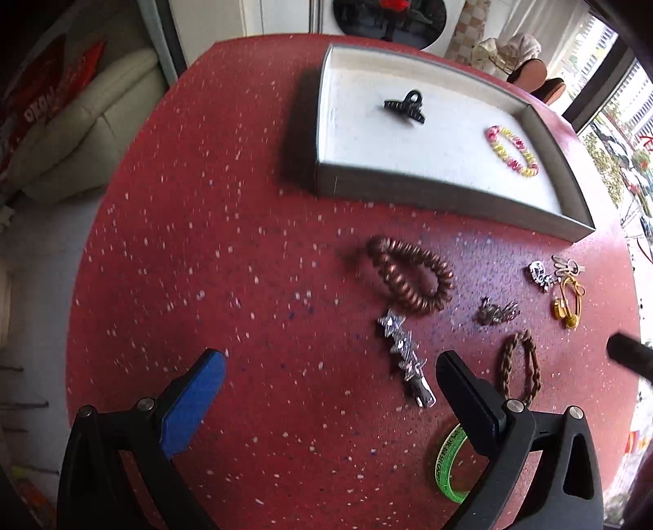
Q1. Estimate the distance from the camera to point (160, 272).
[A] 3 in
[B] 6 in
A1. B

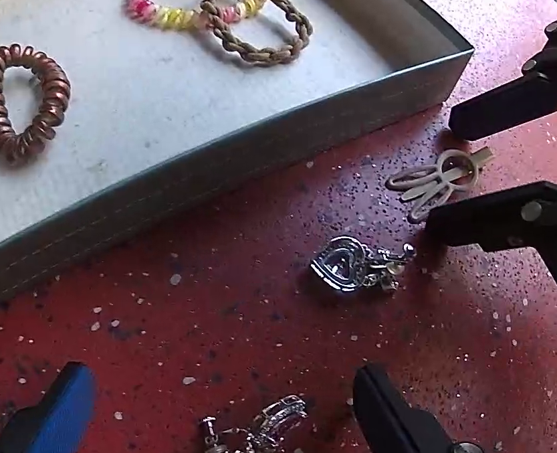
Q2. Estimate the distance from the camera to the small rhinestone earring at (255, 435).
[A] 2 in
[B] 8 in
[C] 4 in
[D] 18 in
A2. C

